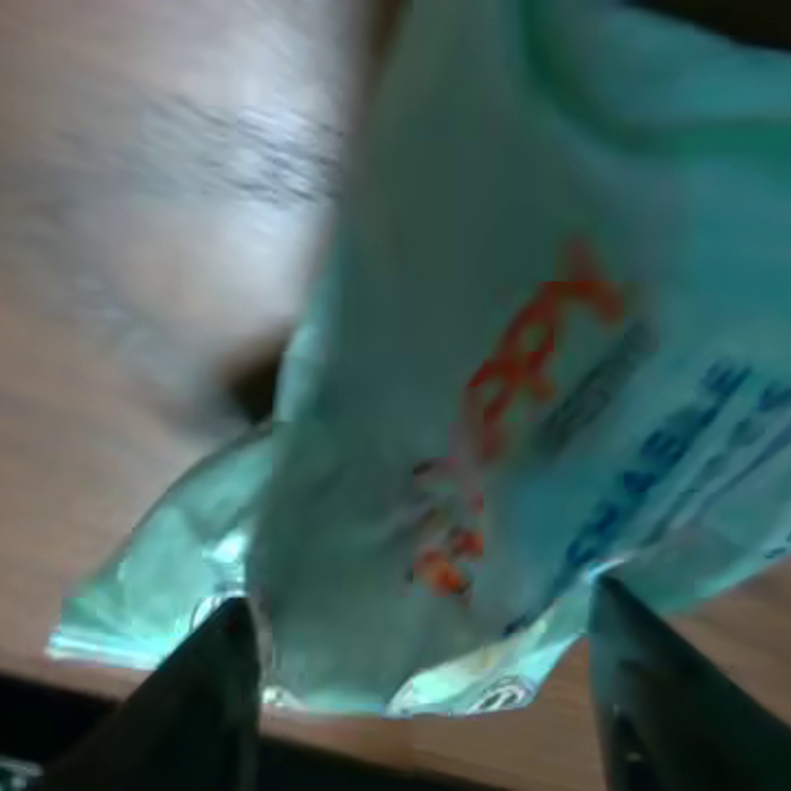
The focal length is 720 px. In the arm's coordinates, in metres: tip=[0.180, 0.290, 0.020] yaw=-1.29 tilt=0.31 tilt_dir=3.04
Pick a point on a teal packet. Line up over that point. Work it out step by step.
Teal packet: pixel (717, 282)
Where the gripper would land: (430, 468)
Gap right in the picture ≈ 0.033 m
Gap up in the picture ≈ 0.046 m
Picture right, in the arm's axes = (cos(yaw), sin(yaw)) = (cos(-1.29), sin(-1.29)) = (0.277, -0.961)
Picture up, in the arm's axes = (-sin(yaw), cos(yaw)) = (0.961, 0.277)
Move = gap right · picture right + gap up · picture up = 0.033 · (0.277, -0.961) + 0.046 · (0.961, 0.277) = (0.053, -0.019) m
Target = tip + move = (0.180, 0.290) + (0.053, -0.019) = (0.233, 0.271) m
Length of the move = √(0.053² + (-0.019)²) = 0.056 m
Lined up already (within 0.02 m)? 0.056 ≥ 0.02, so no
